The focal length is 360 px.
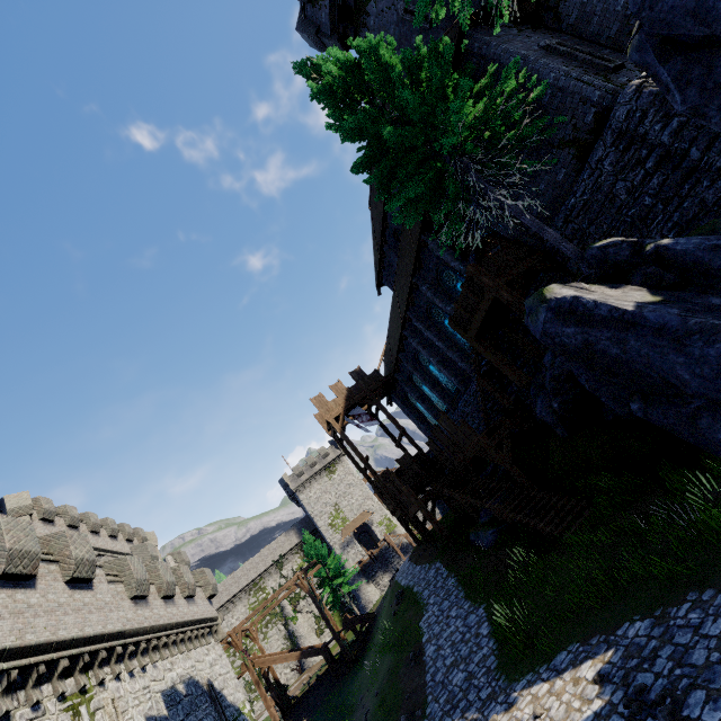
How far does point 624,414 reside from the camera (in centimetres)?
1295

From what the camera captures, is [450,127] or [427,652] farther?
[427,652]

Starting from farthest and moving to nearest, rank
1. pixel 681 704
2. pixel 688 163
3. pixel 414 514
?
pixel 414 514 → pixel 688 163 → pixel 681 704

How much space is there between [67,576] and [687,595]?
1768cm

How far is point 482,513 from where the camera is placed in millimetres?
17562

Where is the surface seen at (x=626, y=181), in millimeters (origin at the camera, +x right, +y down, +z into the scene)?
(7558, -5065, 10227)

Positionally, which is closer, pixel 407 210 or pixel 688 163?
pixel 688 163

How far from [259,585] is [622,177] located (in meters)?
61.8

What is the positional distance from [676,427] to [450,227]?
821 cm

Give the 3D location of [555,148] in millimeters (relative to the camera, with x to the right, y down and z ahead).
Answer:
(6379, -6931, 11766)

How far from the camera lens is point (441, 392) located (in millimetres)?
25984

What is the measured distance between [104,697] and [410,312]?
2175 centimetres

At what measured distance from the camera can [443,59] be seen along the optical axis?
9906 millimetres

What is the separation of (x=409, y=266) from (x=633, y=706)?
62.9ft

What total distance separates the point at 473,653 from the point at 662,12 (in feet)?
53.4

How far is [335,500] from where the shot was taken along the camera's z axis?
188 feet

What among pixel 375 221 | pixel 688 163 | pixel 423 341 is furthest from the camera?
pixel 375 221

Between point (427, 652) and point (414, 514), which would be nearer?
point (427, 652)

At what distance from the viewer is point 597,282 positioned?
30.8ft

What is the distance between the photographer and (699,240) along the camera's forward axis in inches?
299

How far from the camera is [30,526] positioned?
1183 centimetres

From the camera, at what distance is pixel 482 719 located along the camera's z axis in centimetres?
852

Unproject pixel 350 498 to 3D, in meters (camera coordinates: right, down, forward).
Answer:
(-1.53, 21.99, 57.44)
